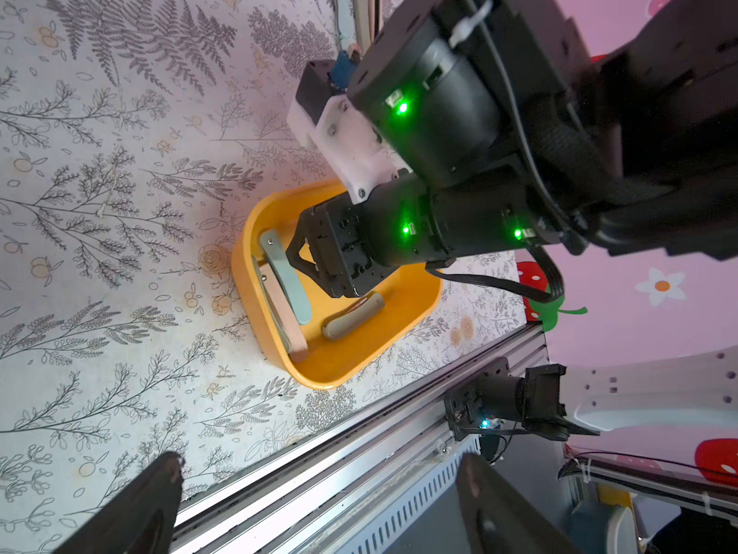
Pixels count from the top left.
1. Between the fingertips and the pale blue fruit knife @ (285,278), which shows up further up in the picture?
The pale blue fruit knife @ (285,278).
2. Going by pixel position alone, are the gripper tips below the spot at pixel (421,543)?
No.
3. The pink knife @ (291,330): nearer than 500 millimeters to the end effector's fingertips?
Yes.
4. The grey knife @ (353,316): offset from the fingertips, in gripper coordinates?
31 millimeters right, 105 millimeters down, 247 millimeters forward.
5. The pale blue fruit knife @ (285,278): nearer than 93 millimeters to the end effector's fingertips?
No.
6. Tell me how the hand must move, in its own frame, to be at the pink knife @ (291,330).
36 millimeters left, 89 millimeters down, 197 millimeters forward.
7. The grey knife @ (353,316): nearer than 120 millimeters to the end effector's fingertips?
No.
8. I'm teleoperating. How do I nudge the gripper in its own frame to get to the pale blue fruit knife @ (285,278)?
42 millimeters left, 47 millimeters down, 222 millimeters forward.
